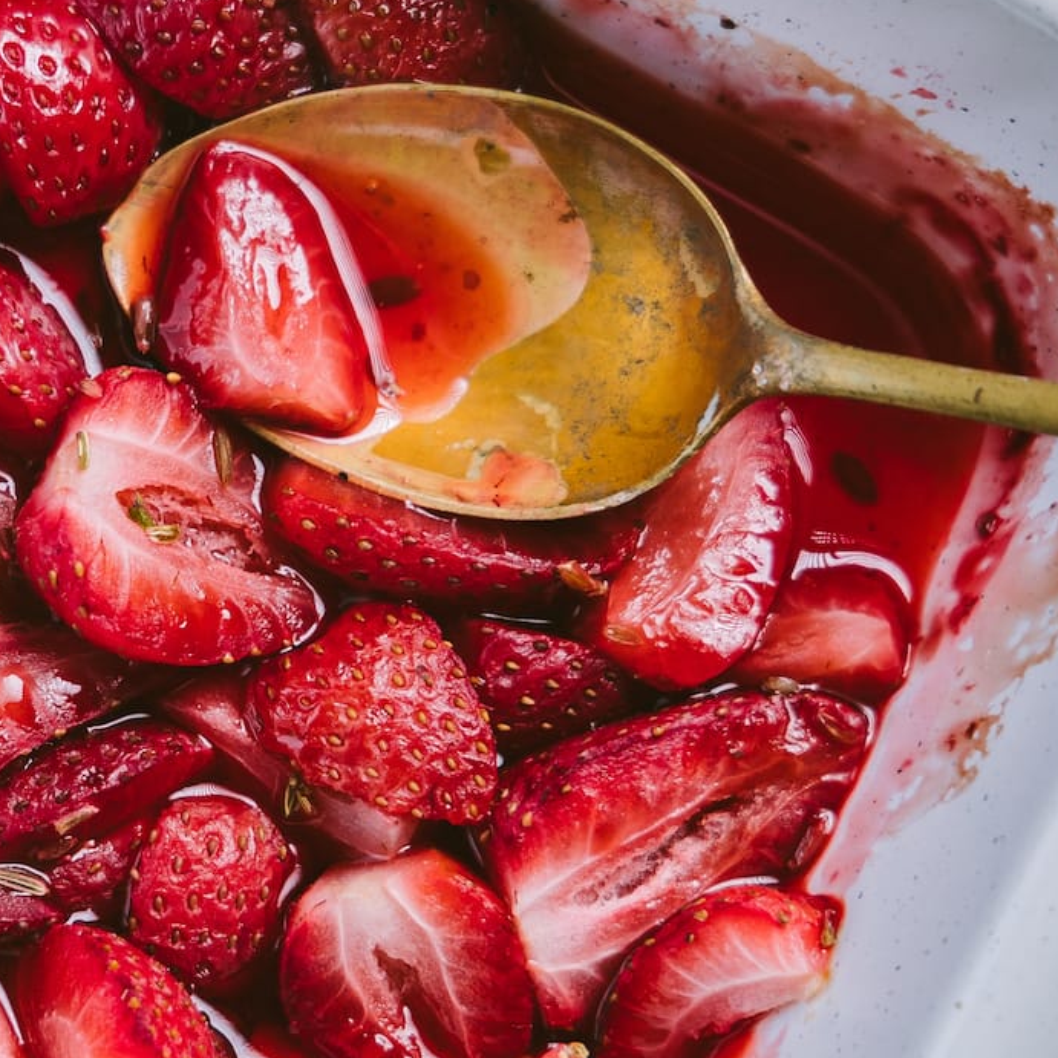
Input: How far back from the lens is the sliced strawberry at column 663, row 822 (cm)? Answer in JSON.
Output: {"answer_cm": 27.2}
Input: Please, the length of the sliced strawberry at column 663, row 822 (cm)? Answer in JSON.
Output: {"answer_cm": 3.9}
